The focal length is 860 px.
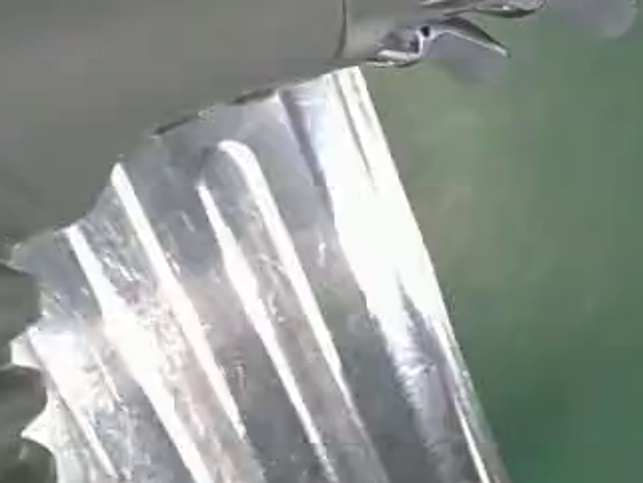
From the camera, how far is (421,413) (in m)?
0.340

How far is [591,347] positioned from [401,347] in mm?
197

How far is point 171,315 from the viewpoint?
28.9 cm

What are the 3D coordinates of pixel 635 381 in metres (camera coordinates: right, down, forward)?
(0.196, 0.088, 0.513)

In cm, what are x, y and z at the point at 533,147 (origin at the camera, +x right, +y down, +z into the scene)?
(11.4, -5.1, 45.0)

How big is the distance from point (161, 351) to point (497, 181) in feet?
0.701

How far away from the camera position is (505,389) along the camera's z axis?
44.5 centimetres

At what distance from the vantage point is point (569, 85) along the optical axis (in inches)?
18.25

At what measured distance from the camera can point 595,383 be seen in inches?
19.27

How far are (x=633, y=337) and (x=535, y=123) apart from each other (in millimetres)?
158

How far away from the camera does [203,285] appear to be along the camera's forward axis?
29.5cm

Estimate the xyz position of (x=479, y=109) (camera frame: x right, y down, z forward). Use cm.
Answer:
(8.0, -6.6, 42.6)

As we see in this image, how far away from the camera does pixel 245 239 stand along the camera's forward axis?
303 millimetres

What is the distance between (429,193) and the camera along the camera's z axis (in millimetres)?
410

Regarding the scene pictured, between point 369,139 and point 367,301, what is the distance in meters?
0.061

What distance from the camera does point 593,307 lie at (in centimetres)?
48.5

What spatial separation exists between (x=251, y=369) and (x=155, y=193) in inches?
2.67
